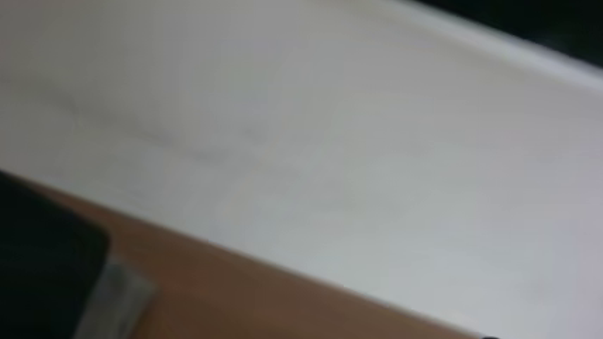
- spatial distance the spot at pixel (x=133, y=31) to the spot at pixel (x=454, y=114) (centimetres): 42.2
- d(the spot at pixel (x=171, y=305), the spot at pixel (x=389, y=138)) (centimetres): 34.6
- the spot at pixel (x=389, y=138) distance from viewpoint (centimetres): 61.5
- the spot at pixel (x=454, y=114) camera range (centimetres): 61.0
